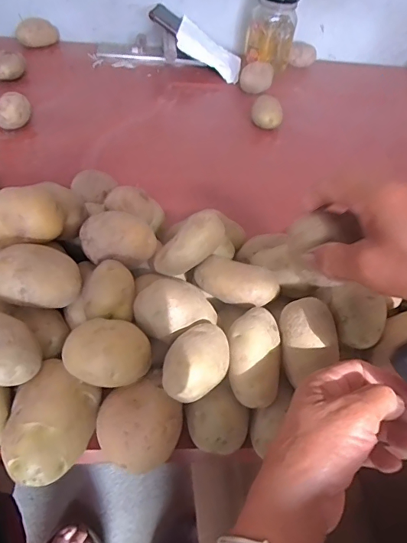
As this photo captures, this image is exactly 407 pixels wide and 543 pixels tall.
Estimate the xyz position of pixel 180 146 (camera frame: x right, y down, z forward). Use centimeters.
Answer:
(-3.3, -18.4, 63.5)

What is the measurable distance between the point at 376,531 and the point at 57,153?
0.718 m

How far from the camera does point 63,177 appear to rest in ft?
1.789

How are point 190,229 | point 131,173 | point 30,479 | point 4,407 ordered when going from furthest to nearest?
point 131,173 > point 190,229 > point 4,407 > point 30,479

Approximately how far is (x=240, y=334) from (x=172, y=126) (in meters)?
0.445

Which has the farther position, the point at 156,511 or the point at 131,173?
the point at 156,511

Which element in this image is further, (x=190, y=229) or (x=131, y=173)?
(x=131, y=173)

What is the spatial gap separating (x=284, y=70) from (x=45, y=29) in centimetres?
42.7

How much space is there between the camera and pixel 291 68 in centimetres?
77.0

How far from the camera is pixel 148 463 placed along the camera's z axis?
0.299 m

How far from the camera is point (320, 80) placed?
75.4 centimetres

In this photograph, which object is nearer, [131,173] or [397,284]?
[397,284]

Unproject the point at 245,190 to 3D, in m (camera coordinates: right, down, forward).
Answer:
(0.054, -0.103, 0.550)

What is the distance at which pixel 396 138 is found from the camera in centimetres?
64.1

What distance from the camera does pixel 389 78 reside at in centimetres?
77.4

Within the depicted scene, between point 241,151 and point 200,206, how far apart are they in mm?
134

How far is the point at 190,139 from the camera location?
65.2 cm

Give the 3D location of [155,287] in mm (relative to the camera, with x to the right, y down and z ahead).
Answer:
(-37, 12, 334)

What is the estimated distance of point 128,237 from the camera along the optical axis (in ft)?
1.206

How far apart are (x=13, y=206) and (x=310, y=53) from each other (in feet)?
2.086

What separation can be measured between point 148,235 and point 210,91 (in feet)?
1.427

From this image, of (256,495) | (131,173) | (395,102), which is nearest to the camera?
(256,495)

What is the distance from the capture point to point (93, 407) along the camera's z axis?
318 mm
